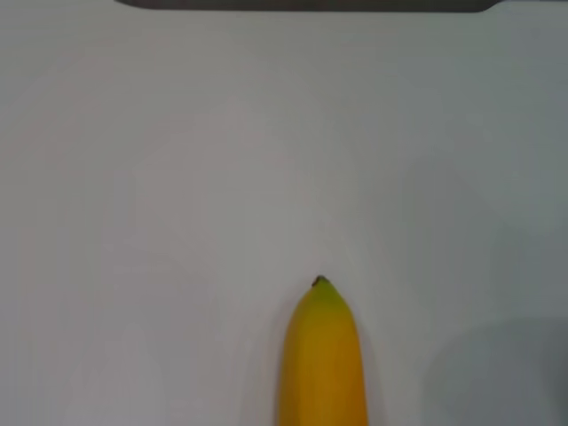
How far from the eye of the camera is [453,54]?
43.6 centimetres

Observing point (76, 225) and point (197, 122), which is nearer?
point (76, 225)

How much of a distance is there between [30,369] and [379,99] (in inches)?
10.85

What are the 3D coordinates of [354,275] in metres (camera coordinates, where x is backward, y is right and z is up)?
(-0.284, 0.040, -0.032)

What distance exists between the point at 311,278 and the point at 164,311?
0.076 meters

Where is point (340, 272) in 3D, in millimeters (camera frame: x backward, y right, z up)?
(-283, 33, -30)

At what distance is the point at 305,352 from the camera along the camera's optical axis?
0.731 ft

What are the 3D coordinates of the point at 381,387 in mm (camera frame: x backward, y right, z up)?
(-247, 47, -78)

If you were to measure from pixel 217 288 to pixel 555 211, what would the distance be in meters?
0.216

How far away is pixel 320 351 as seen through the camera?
0.221m

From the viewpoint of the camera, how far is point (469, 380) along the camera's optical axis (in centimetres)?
25.6

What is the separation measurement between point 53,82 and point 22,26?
6.6cm

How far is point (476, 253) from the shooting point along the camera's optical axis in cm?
30.5

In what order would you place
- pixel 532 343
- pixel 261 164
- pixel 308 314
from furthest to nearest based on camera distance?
pixel 261 164 → pixel 532 343 → pixel 308 314

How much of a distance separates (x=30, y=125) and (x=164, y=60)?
4.04 inches

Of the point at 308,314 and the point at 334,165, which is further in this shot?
the point at 334,165

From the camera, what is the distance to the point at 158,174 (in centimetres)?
30.7

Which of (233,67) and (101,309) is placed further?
(233,67)

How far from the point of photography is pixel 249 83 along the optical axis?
0.372m

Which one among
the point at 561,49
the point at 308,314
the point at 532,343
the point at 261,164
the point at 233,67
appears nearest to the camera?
the point at 308,314

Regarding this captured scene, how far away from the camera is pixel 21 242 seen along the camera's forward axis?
265 mm

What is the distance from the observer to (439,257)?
0.300m

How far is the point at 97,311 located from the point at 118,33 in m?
0.222
